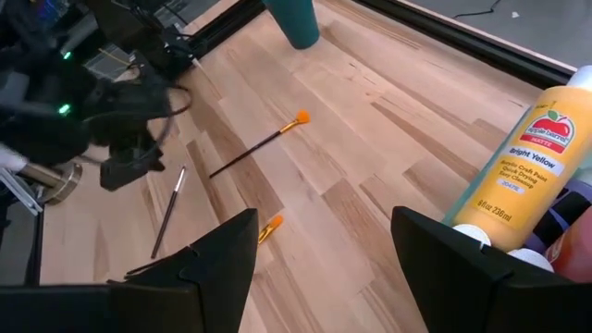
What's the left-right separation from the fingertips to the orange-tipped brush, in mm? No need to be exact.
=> left by 76
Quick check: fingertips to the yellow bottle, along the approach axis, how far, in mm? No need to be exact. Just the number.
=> 114
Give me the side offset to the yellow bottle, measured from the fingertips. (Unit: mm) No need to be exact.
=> right by 156
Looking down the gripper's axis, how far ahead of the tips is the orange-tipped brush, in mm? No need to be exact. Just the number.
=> 342
